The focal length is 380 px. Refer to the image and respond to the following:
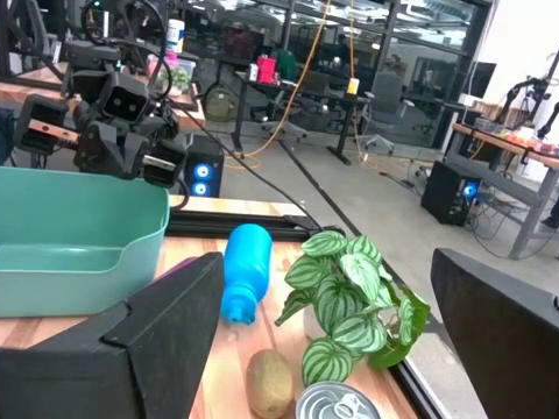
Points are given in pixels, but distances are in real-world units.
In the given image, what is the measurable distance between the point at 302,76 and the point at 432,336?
2754 mm

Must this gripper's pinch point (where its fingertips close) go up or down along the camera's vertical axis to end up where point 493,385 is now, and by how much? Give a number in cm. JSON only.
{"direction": "down", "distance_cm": 1.9}

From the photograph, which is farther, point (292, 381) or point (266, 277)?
point (266, 277)

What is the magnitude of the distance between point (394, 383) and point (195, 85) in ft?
6.490

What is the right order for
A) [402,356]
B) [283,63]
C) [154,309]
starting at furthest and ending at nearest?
[283,63]
[402,356]
[154,309]

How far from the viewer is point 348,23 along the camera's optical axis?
4.458 metres

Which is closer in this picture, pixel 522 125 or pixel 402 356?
pixel 402 356

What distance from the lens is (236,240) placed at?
1.916 ft

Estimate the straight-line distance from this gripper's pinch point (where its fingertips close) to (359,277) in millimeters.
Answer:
329

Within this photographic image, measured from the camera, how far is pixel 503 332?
0.241 feet

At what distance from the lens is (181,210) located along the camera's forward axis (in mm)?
749

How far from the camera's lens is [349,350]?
41.6 centimetres

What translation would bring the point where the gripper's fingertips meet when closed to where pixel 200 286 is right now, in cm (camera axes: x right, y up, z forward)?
(-3.4, 0.1, -2.1)

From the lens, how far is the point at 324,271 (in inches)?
18.06

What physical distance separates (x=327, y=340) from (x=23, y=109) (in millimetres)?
403

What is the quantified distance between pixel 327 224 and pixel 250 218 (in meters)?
2.106

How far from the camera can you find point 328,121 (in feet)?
16.184

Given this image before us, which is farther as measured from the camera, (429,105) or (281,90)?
(429,105)

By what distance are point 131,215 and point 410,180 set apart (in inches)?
159.87

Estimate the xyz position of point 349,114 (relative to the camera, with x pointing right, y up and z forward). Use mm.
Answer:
(847, 1135, 4489)

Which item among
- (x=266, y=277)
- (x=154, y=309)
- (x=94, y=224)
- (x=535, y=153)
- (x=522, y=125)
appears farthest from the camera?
(x=522, y=125)

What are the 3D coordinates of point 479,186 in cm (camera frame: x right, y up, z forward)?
(177.0, 20.1, 324.6)

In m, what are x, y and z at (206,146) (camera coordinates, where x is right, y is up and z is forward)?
(-0.461, 0.405, 2.449)

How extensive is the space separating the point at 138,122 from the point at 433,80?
5.216 m

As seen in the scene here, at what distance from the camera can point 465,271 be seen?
87mm

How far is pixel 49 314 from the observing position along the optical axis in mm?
452

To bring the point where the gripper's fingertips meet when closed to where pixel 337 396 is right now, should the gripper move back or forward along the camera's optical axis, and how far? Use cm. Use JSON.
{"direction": "forward", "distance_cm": 27.7}
